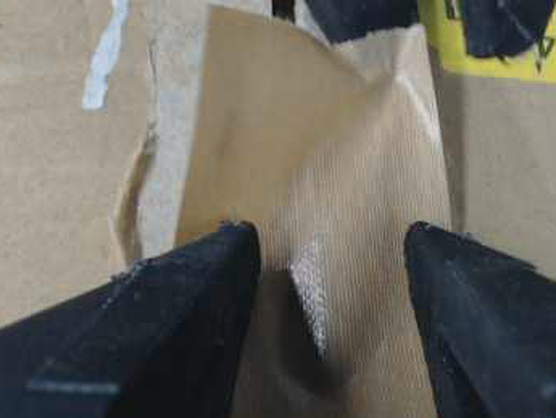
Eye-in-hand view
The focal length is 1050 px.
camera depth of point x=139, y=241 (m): 0.18
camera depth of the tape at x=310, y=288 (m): 0.17
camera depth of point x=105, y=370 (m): 0.10
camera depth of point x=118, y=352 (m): 0.11
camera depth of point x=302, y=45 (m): 0.19
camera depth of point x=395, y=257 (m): 0.17
